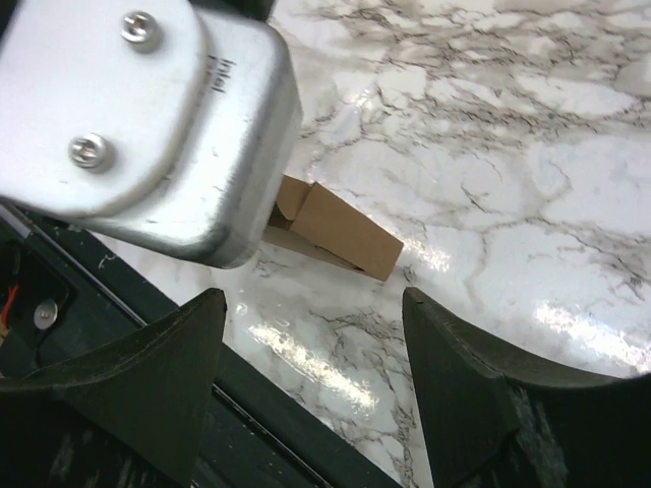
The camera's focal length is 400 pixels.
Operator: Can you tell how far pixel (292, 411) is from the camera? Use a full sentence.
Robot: Along the camera's viewing axis, pixel (292, 411) is 294 millimeters out.
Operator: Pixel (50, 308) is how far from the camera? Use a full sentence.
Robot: The range from the camera to pixel (50, 308) is 390 millimeters.
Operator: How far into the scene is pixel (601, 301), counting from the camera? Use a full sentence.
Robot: In camera coordinates, pixel (601, 301) has a depth of 245 millimeters.
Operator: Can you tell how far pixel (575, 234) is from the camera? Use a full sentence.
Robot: From where the picture was taken, pixel (575, 234) is about 258 millimeters away.
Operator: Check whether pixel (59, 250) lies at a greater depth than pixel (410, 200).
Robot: Yep
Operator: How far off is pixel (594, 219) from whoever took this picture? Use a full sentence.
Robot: From the viewpoint of this photo, pixel (594, 219) is 257 millimeters away.
